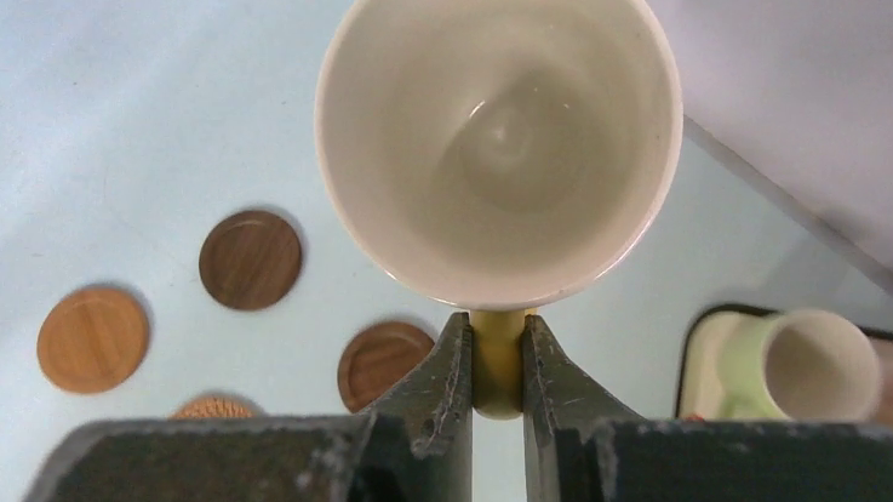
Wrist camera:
A grasp on the dark brown coaster @ (251,255) requires a jaw opening of about 9 cm.
The real width of the smooth tan coaster @ (93,334) is roughly 10 cm.
The distance separating the smooth tan coaster @ (93,334) and the dark brown coaster @ (251,255) is roughly 15 cm.
